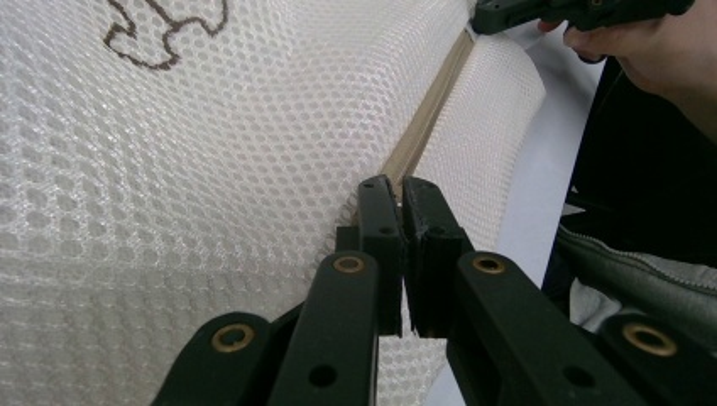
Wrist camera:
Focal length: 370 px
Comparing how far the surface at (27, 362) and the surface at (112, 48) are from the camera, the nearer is the surface at (27, 362).
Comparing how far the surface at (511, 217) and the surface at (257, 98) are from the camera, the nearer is the surface at (257, 98).
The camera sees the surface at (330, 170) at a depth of 12.6 cm.
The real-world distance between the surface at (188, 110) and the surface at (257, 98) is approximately 2.8 cm.
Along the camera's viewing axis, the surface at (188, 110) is 11.7 cm out.
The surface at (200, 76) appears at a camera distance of 12.3 cm.
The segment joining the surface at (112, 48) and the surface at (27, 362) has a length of 8.1 cm.
